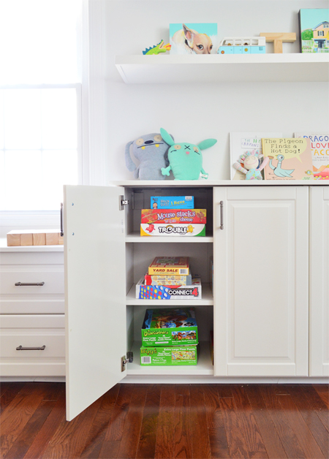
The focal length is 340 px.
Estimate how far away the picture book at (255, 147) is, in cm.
197.6
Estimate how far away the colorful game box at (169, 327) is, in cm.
169.7
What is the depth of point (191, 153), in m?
1.894
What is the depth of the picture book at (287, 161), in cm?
194.2
